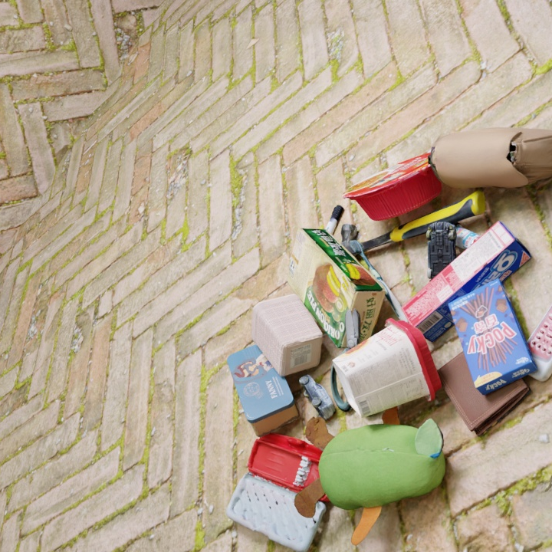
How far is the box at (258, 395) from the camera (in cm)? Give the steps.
Endpoints: (243, 349), (279, 428)
Actual span ≈ 15.1 cm
Span in the image = √((279 − 243)² + (428 − 349)²) = 87 px
Focal length ≈ 700 px
Distance = focal length × actual span / span in the image = 700 × 15.1 / 87 = 121.5 cm
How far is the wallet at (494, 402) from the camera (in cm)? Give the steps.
Endpoints: (457, 354), (505, 416)
Actual span ≈ 11.0 cm
Span in the image = √((505 − 457)² + (416 − 354)²) = 78 px
Distance = focal length × actual span / span in the image = 700 × 11.0 / 78 = 98.7 cm
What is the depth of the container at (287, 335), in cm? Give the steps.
Endpoints: (287, 295), (287, 375)
Actual span ≈ 14.0 cm
Span in the image = 375 − 295 = 80 px
Distance = focal length × actual span / span in the image = 700 × 14.0 / 80 = 122.5 cm
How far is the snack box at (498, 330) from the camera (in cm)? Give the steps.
Endpoints: (469, 292), (507, 385)
Actual span ≈ 14.1 cm
Span in the image = √((507 − 469)² + (385 − 292)²) = 100 px
Distance = focal length × actual span / span in the image = 700 × 14.1 / 100 = 98.7 cm
